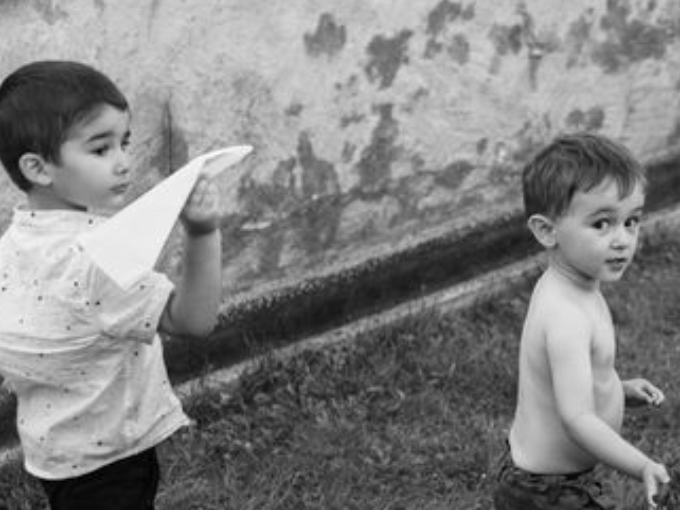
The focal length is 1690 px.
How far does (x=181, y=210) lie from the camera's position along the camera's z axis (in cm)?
294

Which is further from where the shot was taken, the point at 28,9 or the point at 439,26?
the point at 439,26

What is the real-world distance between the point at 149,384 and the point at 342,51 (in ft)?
6.81

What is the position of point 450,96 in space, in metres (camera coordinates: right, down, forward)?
(0.36, -0.51, 5.50)

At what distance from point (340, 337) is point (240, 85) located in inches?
32.8

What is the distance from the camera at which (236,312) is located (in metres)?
4.99

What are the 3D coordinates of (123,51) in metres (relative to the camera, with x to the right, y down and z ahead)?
(-0.58, -0.54, 4.56)

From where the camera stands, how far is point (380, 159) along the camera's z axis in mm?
5352

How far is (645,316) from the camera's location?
5.41 metres

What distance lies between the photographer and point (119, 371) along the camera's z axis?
323 centimetres

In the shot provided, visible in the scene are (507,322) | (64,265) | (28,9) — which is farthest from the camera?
(507,322)

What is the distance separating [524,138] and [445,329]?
34.5 inches

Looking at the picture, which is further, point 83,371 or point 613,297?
point 613,297

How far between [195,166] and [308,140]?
216cm

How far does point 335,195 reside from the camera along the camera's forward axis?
525 cm

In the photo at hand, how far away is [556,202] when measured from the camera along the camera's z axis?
3.20m

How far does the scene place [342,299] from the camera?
5.30 meters

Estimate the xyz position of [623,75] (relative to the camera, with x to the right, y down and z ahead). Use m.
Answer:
(1.03, -0.65, 6.14)

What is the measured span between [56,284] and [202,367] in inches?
72.5

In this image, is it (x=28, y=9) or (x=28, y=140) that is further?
(x=28, y=9)

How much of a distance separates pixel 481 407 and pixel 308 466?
62 centimetres

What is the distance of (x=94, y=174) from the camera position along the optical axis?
3088 mm

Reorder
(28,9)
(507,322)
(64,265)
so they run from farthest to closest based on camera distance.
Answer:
(507,322), (28,9), (64,265)
